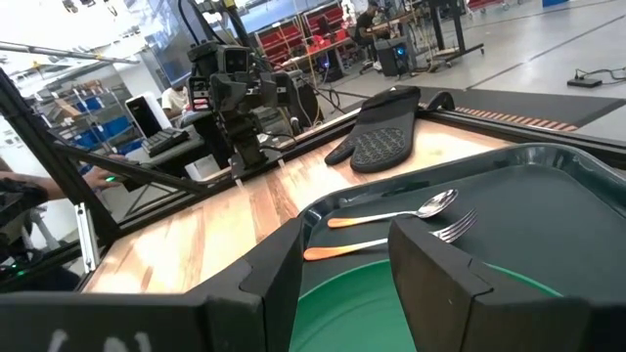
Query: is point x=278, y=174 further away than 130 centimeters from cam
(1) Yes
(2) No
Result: (2)
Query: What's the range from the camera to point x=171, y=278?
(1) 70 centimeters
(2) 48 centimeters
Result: (2)
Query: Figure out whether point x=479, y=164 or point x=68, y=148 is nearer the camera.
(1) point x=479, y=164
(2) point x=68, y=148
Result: (1)
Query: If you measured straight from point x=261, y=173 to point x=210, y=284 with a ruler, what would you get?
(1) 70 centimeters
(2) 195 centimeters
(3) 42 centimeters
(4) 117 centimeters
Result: (1)
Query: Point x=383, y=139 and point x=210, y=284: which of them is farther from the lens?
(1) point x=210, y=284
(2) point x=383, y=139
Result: (2)
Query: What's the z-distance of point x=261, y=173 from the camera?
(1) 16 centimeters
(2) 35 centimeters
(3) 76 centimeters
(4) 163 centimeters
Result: (3)
